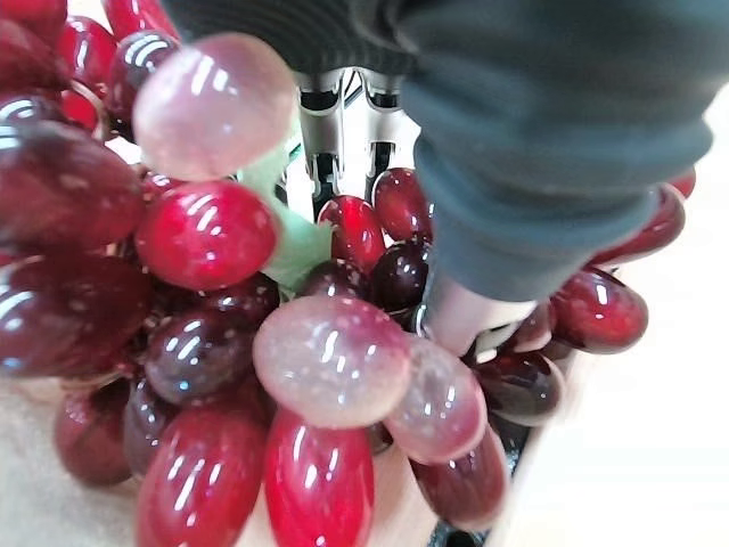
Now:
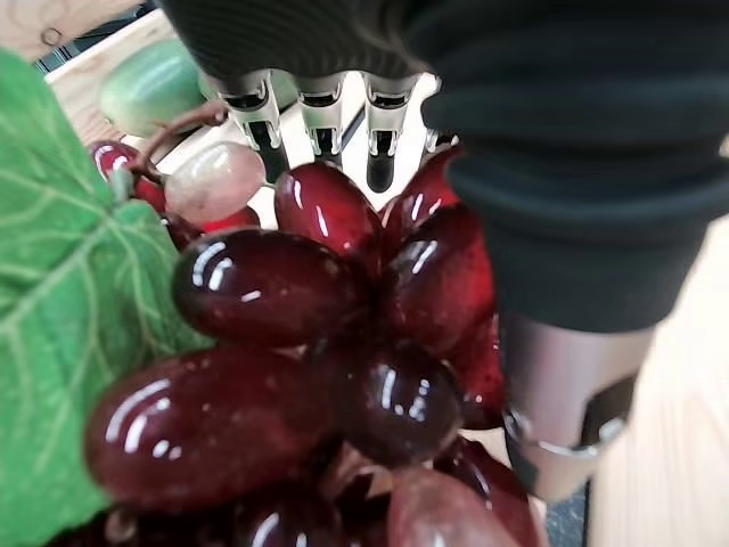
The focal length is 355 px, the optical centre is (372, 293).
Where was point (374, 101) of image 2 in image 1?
on the gripper
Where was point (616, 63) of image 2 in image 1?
on the gripper
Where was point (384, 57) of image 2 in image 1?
on the gripper
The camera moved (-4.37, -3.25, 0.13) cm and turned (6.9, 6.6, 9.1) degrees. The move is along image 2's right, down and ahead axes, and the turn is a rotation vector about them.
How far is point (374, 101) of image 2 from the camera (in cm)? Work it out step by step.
Same point in image 1: it moves with the camera, so can't triangulate
Depth by eye: about 12.9 cm
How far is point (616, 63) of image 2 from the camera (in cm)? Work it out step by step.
Same point in image 1: it moves with the camera, so can't triangulate
Depth by eye: about 4.0 cm
